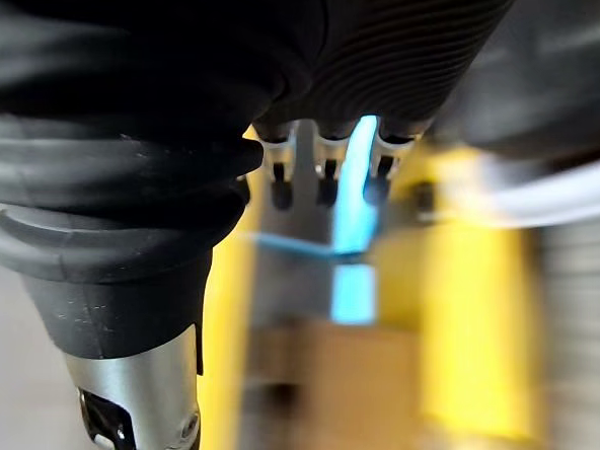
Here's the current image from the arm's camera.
What's the distance to point (251, 91) from the camera position?
A. 0.025 m B. 0.055 m

B

At what distance from the camera does point (432, 72) appear?
A. 0.048 m B. 0.031 m C. 0.074 m D. 0.020 m

C

How far away does point (123, 403) sit from the point where this was shot?
A. 0.077 m B. 0.567 m C. 0.291 m D. 0.149 m

A

